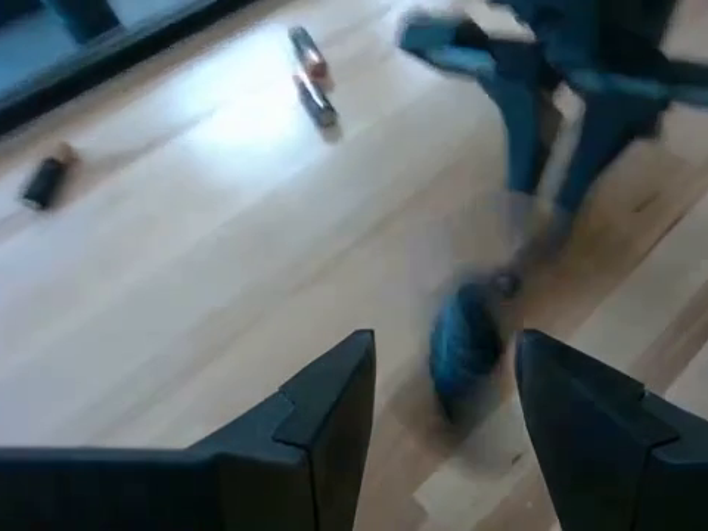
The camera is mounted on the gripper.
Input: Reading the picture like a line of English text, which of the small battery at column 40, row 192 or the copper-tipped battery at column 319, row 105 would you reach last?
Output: the copper-tipped battery
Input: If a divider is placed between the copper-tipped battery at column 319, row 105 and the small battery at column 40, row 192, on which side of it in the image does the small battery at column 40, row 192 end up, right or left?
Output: left
